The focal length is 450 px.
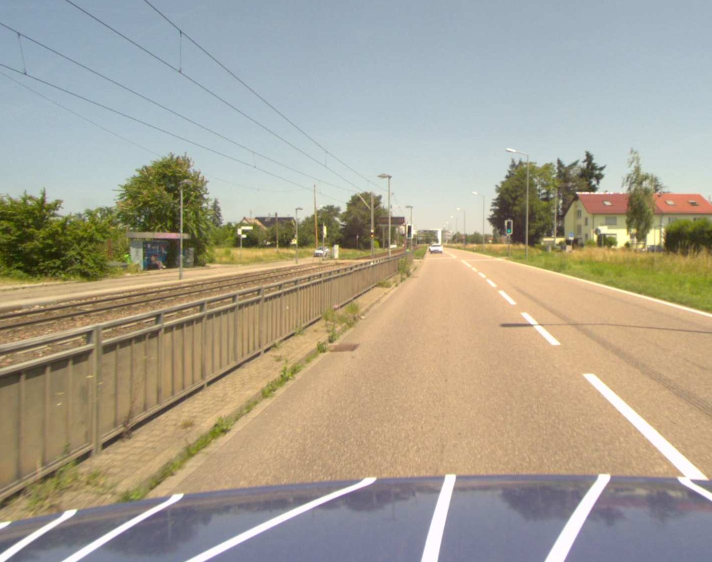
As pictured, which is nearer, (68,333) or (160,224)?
(68,333)

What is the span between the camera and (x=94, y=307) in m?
15.1

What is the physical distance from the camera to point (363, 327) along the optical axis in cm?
962

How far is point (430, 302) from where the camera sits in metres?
12.7

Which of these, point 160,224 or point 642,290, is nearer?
point 642,290

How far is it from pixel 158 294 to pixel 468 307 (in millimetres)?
11556

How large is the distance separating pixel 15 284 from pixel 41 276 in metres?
1.12

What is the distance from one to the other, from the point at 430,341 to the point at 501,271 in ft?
55.8

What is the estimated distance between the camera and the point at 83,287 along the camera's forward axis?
22.8 meters

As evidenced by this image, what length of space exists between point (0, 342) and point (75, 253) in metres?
16.5

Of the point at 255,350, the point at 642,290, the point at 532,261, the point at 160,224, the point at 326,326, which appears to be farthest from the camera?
the point at 160,224

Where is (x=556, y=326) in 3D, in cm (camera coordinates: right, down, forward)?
(392, 90, 825)

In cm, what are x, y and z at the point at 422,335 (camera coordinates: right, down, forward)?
(133, 100, 843)

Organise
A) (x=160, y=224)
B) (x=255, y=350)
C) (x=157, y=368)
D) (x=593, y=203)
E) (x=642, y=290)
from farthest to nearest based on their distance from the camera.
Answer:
1. (x=593, y=203)
2. (x=160, y=224)
3. (x=642, y=290)
4. (x=255, y=350)
5. (x=157, y=368)

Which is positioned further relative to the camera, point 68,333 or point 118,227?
point 118,227

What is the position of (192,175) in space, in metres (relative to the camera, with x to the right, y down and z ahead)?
(-11.05, -7.69, 35.40)

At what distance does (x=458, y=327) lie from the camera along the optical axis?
8907mm

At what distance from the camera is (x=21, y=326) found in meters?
12.6

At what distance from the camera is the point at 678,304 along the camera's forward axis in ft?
31.1

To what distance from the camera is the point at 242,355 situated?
6.08 meters

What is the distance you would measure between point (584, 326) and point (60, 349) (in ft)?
30.9

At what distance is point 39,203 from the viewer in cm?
2481

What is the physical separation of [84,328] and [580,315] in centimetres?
1083
